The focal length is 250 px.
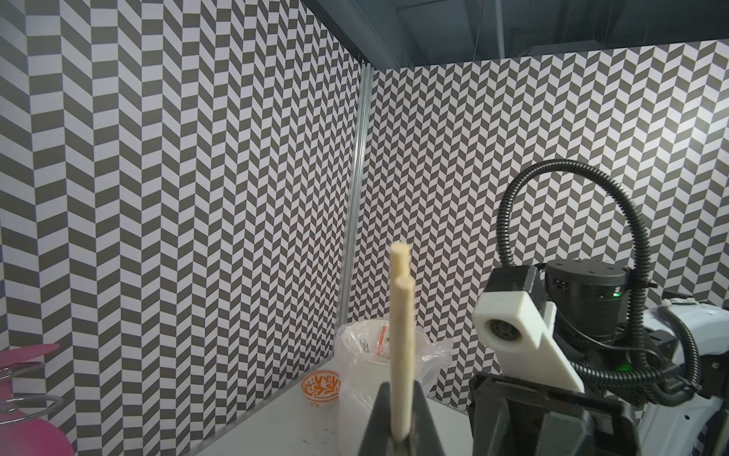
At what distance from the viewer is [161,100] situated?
394 mm

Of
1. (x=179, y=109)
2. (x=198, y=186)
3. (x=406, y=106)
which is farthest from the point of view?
(x=406, y=106)

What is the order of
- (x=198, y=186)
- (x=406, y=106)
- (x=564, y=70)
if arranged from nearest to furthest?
(x=198, y=186) → (x=564, y=70) → (x=406, y=106)

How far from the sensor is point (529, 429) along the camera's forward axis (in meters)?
0.169

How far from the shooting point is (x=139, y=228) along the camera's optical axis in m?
0.394

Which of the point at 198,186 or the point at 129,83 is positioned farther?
the point at 198,186

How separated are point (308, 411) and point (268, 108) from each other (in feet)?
2.200

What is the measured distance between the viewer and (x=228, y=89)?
47.5cm

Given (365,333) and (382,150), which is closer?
(365,333)

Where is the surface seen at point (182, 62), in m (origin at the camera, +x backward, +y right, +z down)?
(-0.409, -0.330, -0.276)

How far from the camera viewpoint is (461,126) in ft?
2.333

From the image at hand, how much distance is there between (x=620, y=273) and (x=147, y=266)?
614 mm

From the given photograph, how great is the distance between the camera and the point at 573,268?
22.6 centimetres

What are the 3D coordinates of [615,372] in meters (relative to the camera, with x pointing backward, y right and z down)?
(-0.207, 0.186, 0.096)

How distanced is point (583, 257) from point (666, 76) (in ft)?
1.291

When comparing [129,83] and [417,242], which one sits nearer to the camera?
[129,83]

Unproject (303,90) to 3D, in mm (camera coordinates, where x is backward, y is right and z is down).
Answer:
(-623, -205, -358)

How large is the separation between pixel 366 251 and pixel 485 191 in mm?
405

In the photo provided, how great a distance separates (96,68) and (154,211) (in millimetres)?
181

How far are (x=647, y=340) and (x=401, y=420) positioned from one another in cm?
27.2

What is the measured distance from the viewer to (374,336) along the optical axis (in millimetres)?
613

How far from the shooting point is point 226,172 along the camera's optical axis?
49.5 centimetres

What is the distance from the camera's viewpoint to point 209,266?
19.41 inches
